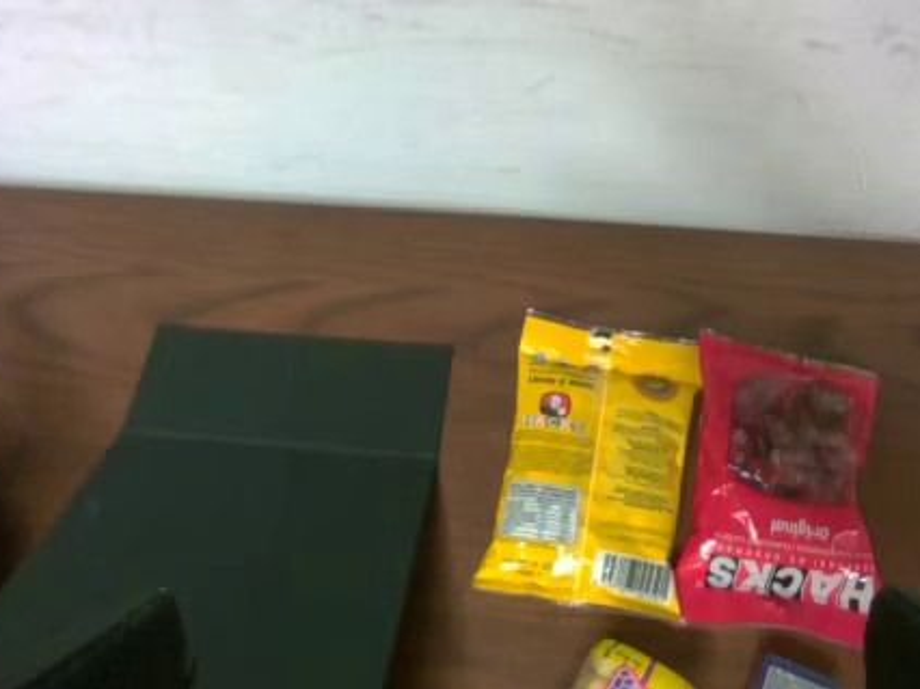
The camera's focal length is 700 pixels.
Splitting the image with a vertical line between the red crinkly snack packet seen at (776, 564) and the yellow packet seen at (610, 379), is the red crinkly snack packet seen at (776, 564) in the right or left part? right
If crop_x is updated from the yellow packet seen at (610, 379)'s center x to the red crinkly snack packet seen at (776, 564)'s center x, does the crop move toward the left or right? right
